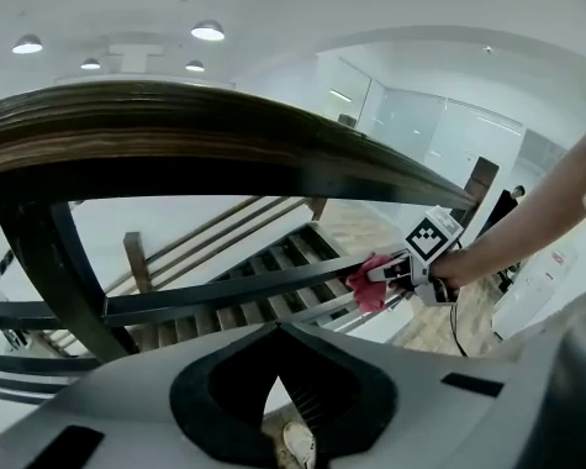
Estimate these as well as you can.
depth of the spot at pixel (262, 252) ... 2.27 m.
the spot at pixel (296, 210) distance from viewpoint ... 2.25 m.
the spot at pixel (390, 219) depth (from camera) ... 3.45 m.
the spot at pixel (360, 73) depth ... 2.69 m.
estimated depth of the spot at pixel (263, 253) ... 2.26 m.
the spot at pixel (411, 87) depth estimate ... 2.60 m.
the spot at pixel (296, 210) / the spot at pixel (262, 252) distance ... 0.67 m.
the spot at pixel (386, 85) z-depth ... 2.92 m.
